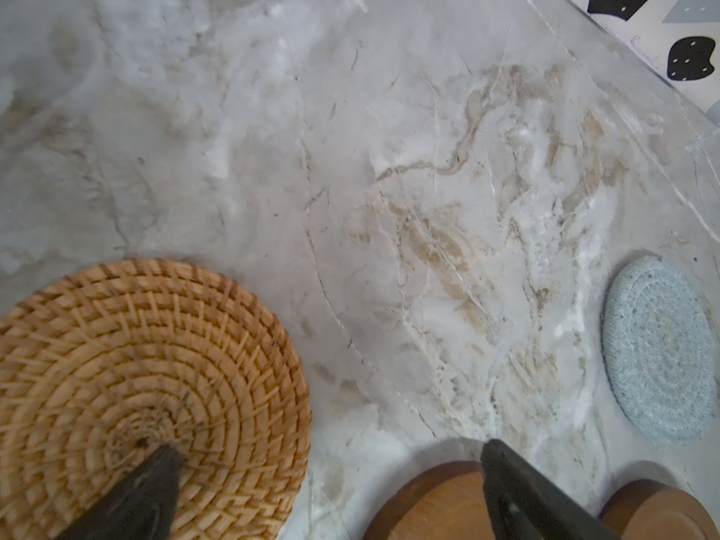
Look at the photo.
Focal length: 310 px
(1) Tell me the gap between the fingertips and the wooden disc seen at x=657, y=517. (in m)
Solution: It's 0.201 m.
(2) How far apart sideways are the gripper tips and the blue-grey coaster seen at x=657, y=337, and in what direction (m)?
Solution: 0.203 m to the right.
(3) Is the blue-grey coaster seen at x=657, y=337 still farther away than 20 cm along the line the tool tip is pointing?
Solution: No
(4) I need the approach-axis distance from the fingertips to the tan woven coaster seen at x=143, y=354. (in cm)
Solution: That'd be 1.8 cm.
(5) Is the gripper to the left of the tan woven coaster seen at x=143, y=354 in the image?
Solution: No
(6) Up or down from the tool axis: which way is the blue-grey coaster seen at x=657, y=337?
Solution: For pointing at the blue-grey coaster seen at x=657, y=337, the required vertical shift in gripper coordinates is down.
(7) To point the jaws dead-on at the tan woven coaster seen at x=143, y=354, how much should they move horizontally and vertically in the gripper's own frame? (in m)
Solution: The gripper should go 0.058 m to the left and 0.026 m up.
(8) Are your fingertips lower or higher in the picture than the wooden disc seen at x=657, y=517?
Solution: In the picture, the fingertips appear higher than the wooden disc seen at x=657, y=517.
